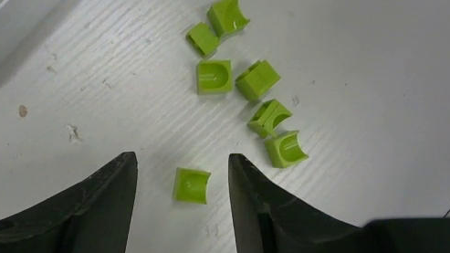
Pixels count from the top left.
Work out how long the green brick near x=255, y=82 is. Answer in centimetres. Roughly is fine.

Approximately 2 cm

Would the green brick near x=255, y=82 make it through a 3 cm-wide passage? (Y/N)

Y

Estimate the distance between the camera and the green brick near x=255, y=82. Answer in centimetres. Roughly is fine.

Approximately 18 cm

